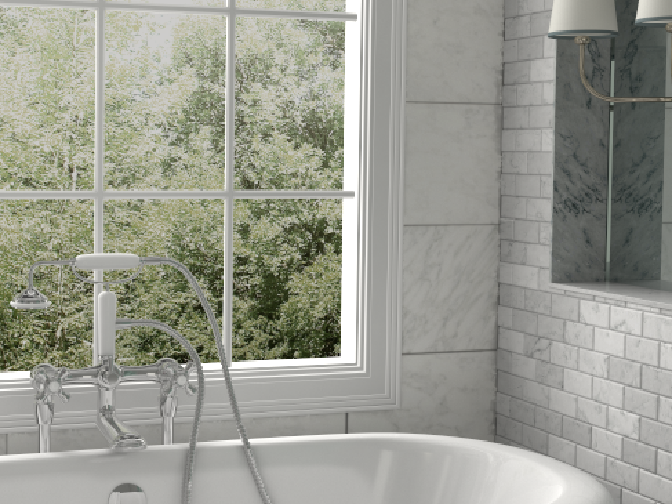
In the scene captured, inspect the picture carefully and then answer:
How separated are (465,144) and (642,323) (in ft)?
2.70

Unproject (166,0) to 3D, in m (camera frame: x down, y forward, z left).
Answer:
(-1.78, 8.52, 1.20)

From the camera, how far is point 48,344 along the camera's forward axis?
8375mm

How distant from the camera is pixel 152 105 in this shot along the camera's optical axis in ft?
28.0

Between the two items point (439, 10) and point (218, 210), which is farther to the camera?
point (218, 210)

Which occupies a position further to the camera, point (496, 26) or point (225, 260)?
point (496, 26)

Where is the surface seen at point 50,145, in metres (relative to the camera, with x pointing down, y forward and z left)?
(-0.73, 8.26, 1.97)

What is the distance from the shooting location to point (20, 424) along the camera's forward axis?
128 inches

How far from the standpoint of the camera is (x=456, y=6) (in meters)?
3.70

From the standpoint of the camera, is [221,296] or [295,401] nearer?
[295,401]

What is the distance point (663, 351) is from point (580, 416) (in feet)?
1.32

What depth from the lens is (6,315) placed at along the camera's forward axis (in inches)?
324

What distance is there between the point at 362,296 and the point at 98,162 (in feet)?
2.89

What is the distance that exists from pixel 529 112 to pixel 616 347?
0.76 metres

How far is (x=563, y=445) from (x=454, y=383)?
0.40 metres

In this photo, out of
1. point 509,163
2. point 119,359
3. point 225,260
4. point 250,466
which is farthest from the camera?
point 119,359

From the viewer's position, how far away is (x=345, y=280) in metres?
3.71

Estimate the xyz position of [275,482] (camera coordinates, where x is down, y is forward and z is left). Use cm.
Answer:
(61, 325, 16)

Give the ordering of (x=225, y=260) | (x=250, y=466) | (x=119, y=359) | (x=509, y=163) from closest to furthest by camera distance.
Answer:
(x=250, y=466) → (x=225, y=260) → (x=509, y=163) → (x=119, y=359)

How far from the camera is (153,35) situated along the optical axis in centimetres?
850

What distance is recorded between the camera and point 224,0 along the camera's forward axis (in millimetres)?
8693

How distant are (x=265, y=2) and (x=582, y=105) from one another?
557cm

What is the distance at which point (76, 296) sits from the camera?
27.6 ft
